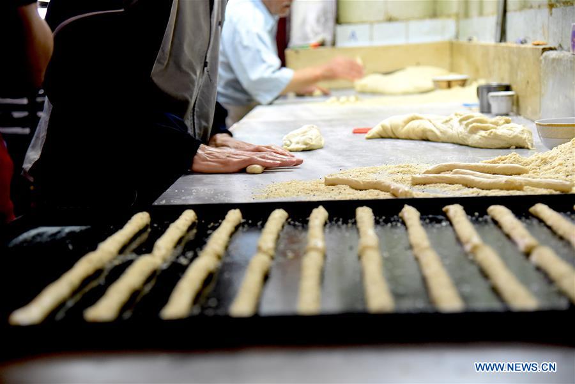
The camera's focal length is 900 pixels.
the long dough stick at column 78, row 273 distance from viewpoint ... 1423 millimeters.
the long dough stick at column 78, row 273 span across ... 26 millimeters.
